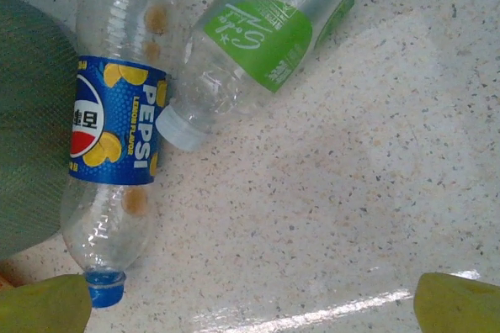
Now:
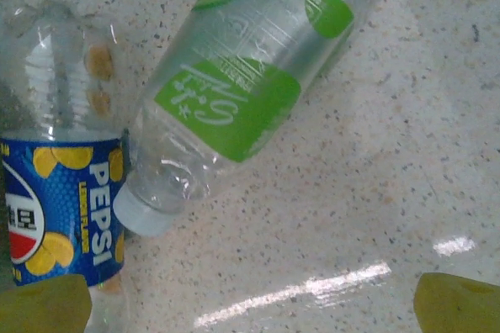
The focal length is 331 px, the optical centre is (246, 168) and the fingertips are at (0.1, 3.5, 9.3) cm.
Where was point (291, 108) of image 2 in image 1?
[304, 51]
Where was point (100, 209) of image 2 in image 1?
[145, 123]
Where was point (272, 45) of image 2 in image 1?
out of view
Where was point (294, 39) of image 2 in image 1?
out of view
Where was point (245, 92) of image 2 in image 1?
[271, 25]
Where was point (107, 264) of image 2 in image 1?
[143, 171]
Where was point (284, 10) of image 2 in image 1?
out of view
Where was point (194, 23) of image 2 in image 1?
out of view
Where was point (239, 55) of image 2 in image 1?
out of view
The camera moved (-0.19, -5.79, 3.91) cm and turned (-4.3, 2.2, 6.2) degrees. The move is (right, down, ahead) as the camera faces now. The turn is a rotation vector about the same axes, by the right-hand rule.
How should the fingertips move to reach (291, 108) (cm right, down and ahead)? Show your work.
In image 1: (304, 51)
Lens distortion: small
With the camera's turn undone = (304, 51) rotated by (4.3, -2.2, -6.2) degrees = (278, 18)
Disparity in y = 18 - 108 = -90 px
Pixels from centre = 18 - 168 = -150 px
Depth = (focal length × move down - pixels from centre × move ahead) / disparity = (331 × (-5.79) - (-150) × 3.91) / (-90) = (-1916.49 - (-586.5)) / (-90) = -1329.99 / (-90) = 14.8 cm
Right of the camera = (x - centre x) × depth / focal length = (291 - 246) × 14.8 / 331 = 2.0 cm
Down from the camera = (y - centre y) × depth / focal length = (108 - 168) × 14.8 / 331 = -2.7 cm
Offset = (right, down, depth) - fingertips = (2.0, -2.7, 14.8) - (0.1, 3.5, 9.3) = (1.9, -6.2, 5.5) cm
Between the fingers? no
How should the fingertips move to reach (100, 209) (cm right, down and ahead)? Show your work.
In image 1: (145, 123)
Lens distortion: small
With the camera's turn undone = (145, 123) rotated by (4.3, -2.2, -6.2) degrees = (124, 109)
Disparity in y = 109 - 209 = -100 px
Pixels from centre = 109 - 168 = -59 px
Depth = (focal length × move down - pixels from centre × move ahead) / disparity = (331 × (-5.79) - (-59) × 3.91) / (-100) = (-1916.49 - (-230.69)) / (-100) = -1685.8 / (-100) = 16.9 cm
Right of the camera = (x - centre x) × depth / focal length = (100 - 246) × 16.9 / 331 = -7.5 cm
Down from the camera = (y - centre y) × depth / focal length = (209 - 168) × 16.9 / 331 = 2.1 cm
Offset = (right, down, depth) - fingertips = (-7.5, 2.1, 16.9) - (0.1, 3.5, 9.3) = (-7.6, -1.4, 7.6) cm
Between the fingers? no
